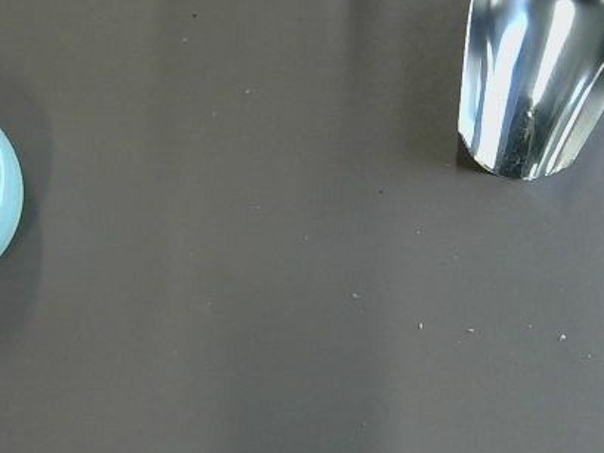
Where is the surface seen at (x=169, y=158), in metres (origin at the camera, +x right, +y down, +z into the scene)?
(-0.083, -0.042, 0.440)

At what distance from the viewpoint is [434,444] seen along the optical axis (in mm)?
383

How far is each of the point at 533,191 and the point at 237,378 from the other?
209 mm

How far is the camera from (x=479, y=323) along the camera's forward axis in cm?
38.8

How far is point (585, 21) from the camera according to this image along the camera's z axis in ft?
1.25

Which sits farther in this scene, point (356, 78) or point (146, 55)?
point (146, 55)

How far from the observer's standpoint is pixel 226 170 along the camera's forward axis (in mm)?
431

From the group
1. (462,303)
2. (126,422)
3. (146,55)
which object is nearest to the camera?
(462,303)

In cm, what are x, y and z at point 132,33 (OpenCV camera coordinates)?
(-10.9, -12.5, 45.7)

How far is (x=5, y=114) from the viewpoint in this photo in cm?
46.8

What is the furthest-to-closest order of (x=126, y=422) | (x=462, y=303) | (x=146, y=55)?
1. (x=146, y=55)
2. (x=126, y=422)
3. (x=462, y=303)

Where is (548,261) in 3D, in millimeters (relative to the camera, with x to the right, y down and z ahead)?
(143, 20, 385)

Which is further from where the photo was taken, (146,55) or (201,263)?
(146,55)

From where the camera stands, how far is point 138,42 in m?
0.46

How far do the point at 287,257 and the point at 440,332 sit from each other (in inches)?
4.03

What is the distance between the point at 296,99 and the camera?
42.9 cm

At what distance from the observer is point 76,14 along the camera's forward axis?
1.532 ft

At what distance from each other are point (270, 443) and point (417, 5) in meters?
0.28

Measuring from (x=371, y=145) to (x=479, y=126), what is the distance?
0.217ft

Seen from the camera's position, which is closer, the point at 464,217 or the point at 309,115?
the point at 464,217

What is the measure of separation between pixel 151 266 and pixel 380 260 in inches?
5.60

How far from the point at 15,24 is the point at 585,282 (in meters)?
0.40

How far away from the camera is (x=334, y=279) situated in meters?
0.41
